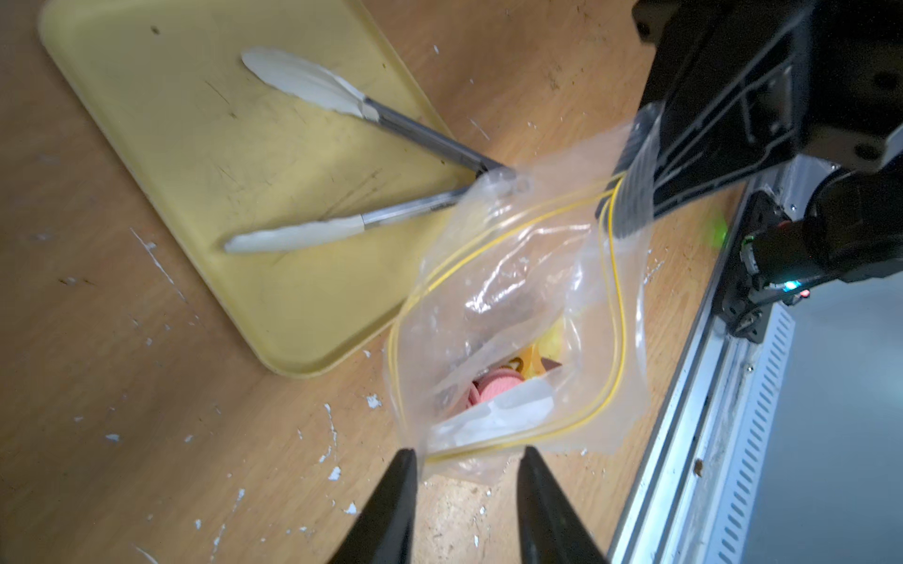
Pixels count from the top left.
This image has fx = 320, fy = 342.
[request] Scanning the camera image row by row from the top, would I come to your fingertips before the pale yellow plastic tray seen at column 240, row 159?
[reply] No.
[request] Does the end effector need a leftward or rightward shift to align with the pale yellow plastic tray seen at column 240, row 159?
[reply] Left, I think.
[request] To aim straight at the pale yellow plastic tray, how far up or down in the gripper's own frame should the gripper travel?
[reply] Approximately 59 millimeters up.
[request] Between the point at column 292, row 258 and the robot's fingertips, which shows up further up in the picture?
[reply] The point at column 292, row 258 is further up in the picture.
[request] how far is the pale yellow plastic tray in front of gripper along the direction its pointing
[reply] Estimated 194 millimeters.
